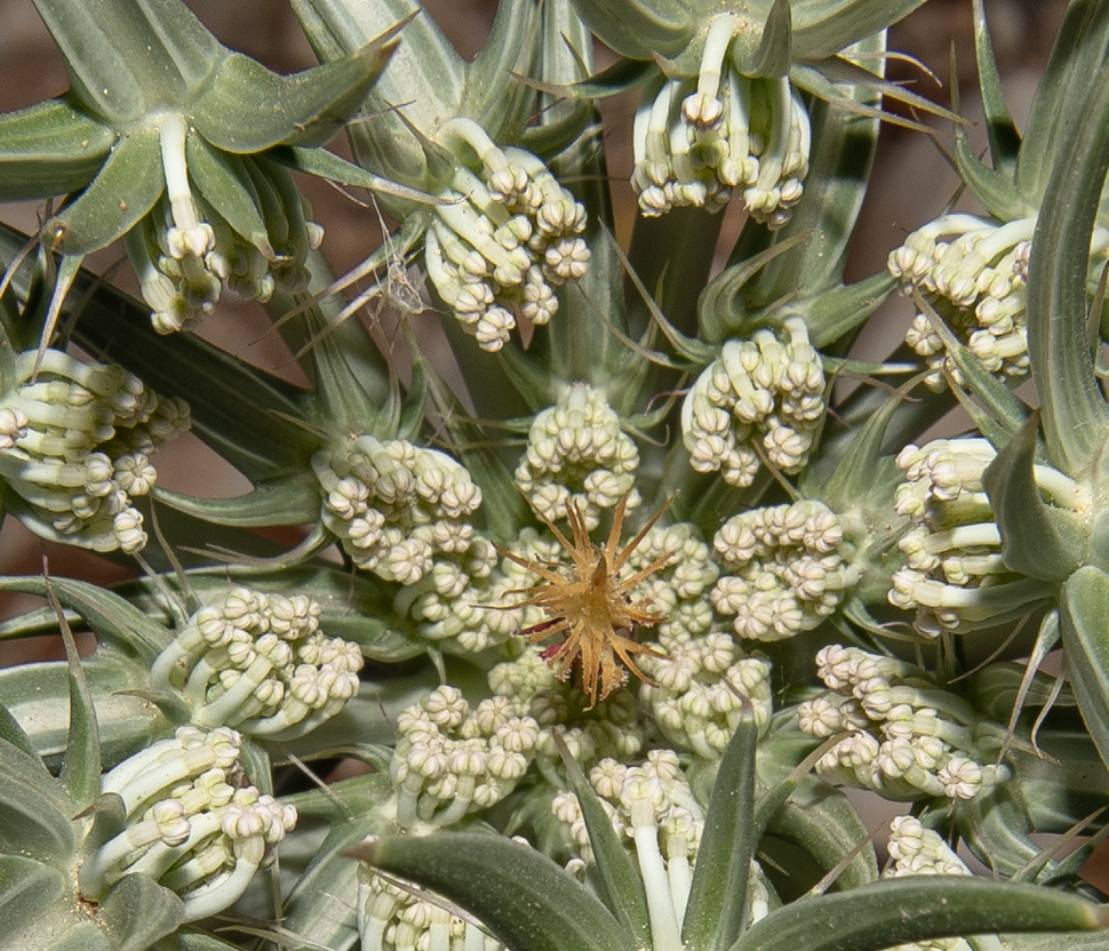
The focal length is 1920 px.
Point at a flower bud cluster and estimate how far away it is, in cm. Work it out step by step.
Position in the image: (502, 237)
Endpoints: (475, 122), (507, 340)
Size in pixels = √((507 − 475)² + (340 − 122)²) = 220 px
Physical size ≈ 1.1 cm
Depth = focal length × physical size ÷ size in pixels = 1920 × 1.1 ÷ 220 = 9.6 cm
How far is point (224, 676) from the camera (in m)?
0.095
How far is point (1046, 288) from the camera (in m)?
0.082
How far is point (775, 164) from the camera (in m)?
0.094
